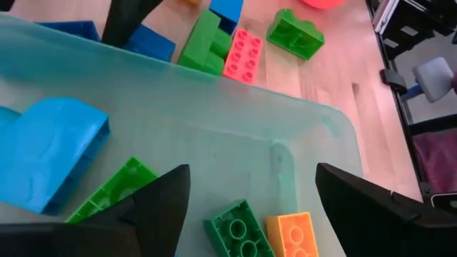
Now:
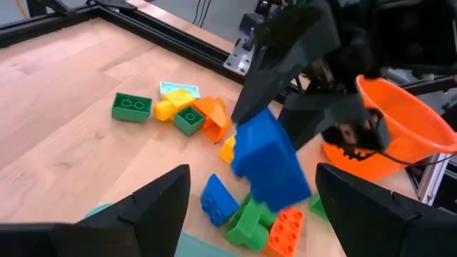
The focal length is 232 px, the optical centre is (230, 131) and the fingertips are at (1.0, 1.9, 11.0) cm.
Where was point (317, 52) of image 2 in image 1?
out of view
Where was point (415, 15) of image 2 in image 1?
out of view
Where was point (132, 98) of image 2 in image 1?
out of view
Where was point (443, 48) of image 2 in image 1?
out of view
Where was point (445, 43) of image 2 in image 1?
out of view
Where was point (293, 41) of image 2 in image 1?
out of view
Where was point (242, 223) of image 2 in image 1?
[190, 51]
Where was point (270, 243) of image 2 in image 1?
[227, 71]
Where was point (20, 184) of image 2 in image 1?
out of view
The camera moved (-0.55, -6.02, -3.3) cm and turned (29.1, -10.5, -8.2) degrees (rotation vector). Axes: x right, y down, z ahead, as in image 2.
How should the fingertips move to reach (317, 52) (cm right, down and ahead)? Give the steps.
In image 1: out of view, so can't triangulate
Depth ≈ 13.7 cm
Right of the camera = (x - centre x) · depth / focal length = (317 - 230) · 13.7 / 232 = 5.1 cm
Down from the camera = (y - centre y) · depth / focal length = (52 - 131) · 13.7 / 232 = -4.7 cm
From the fingertips = (right, down, depth) - fingertips = (5.1, -4.7, 13.7) - (1.0, 1.9, 11.0) = (4.1, -6.6, 2.7) cm
Would closing now pinch that exact spot? no
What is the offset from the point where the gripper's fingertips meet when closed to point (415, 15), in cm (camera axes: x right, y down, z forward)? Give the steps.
In image 1: out of view, so can't triangulate
Depth ≈ 12.8 cm
Right of the camera ≈ 10.4 cm
Down from the camera ≈ -6.5 cm
From the fingertips = (right, down, depth) - fingertips = (10.4, -6.5, 12.8) - (1.0, 1.9, 11.0) = (9.4, -8.4, 1.8) cm
Would closing now pinch that exact spot? no
